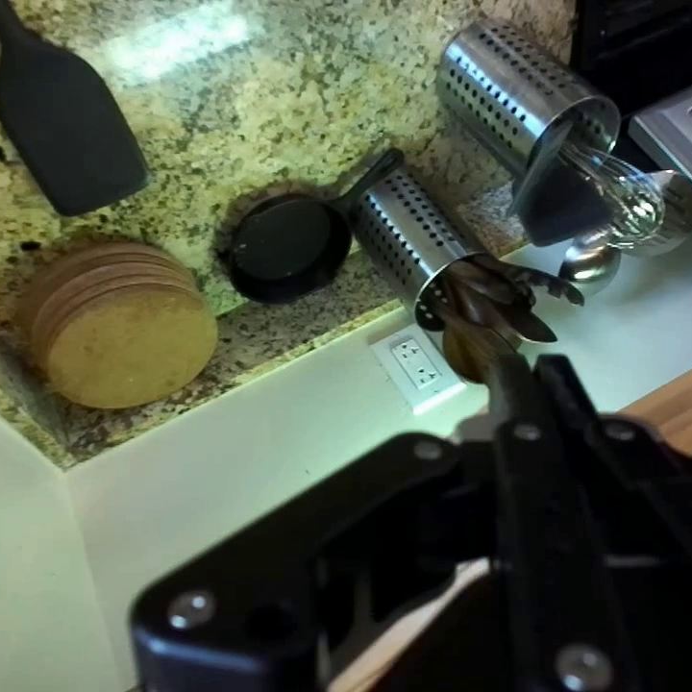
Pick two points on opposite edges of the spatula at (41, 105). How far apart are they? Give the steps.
Real size ≈ 9.1 cm
Edges: (4, 128), (96, 72)
Apparent size = √((96 − 4)² + (128 − 72)²) = 108 px
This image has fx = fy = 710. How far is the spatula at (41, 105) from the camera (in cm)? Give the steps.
Depth = focal length × real size ÷ apparent size = 710 × 9.1 ÷ 108 = 59.8 cm
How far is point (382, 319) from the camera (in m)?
0.934
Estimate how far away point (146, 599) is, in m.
0.087
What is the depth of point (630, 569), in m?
0.097
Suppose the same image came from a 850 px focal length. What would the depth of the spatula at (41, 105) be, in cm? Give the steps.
Depth = focal length × real size ÷ apparent size = 850 × 9.1 ÷ 108 = 71.6 cm
